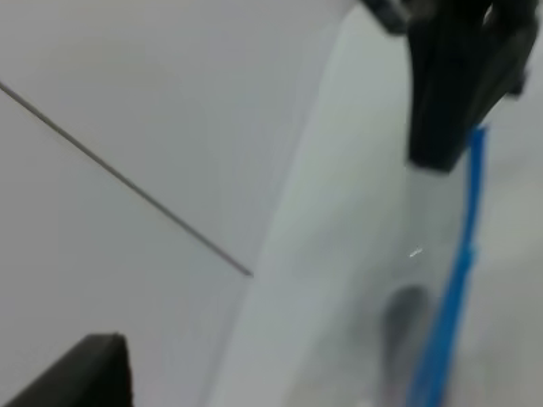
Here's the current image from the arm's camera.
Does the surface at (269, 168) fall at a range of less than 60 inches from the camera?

yes

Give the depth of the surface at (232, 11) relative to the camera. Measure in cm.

79.2 centimeters

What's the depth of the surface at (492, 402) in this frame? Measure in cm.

43.9 centimeters

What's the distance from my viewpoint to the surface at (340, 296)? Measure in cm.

58.1 centimeters

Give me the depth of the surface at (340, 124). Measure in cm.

71.4 centimeters

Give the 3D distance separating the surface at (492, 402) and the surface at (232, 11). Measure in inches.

19.0 inches

